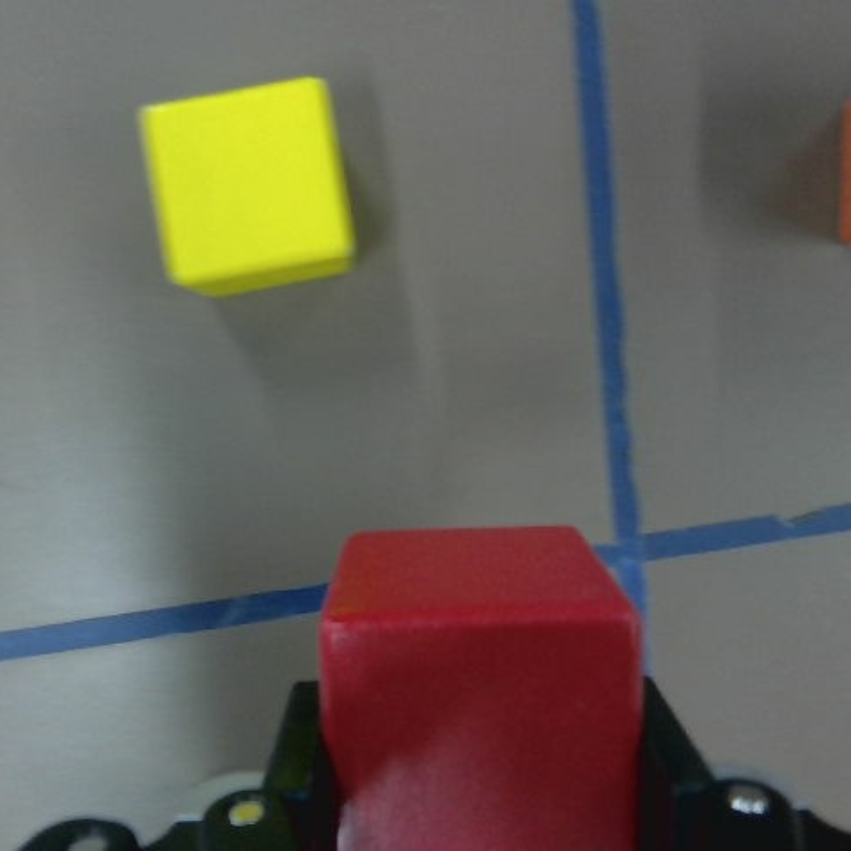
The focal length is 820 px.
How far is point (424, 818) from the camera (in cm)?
12.8
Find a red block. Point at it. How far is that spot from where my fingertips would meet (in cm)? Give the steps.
Where the fingertips would meet: at (469, 723), depth ~ 16.0 cm
Red block: at (481, 648), depth ~ 12.4 cm
Forward = object depth - fingertip depth = 12.4 - 16.0 = -3.6 cm
Right of the fingertips ~ -0.1 cm
Down from the fingertips ~ -2.5 cm
Distance = sqrt(forward**2 + right**2 + down**2) = sqrt((-3.6)**2 + (-0.1)**2 + (-2.5)**2) = 4.4 cm
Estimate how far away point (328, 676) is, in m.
0.127
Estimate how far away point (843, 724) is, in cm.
28.8
